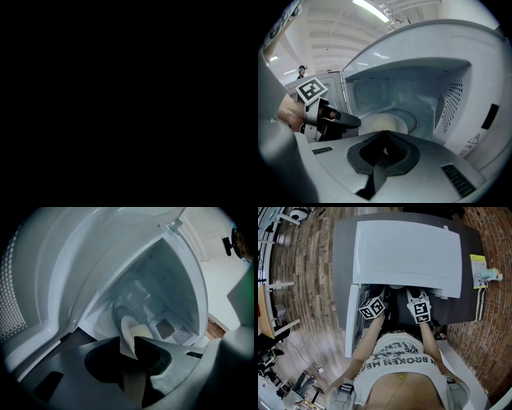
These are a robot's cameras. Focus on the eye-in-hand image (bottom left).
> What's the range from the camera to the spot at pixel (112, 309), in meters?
I'd estimate 0.193 meters.
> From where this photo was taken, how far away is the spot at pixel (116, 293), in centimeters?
31.5 centimeters.
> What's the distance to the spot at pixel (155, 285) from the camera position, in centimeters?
I'd say 26.3 centimeters.
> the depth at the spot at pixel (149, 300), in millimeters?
It's roughly 349 millimeters from the lens.
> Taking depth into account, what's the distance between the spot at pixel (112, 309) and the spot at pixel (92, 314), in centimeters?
Just about 7.9 centimeters.
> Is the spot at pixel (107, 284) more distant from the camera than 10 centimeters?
nope
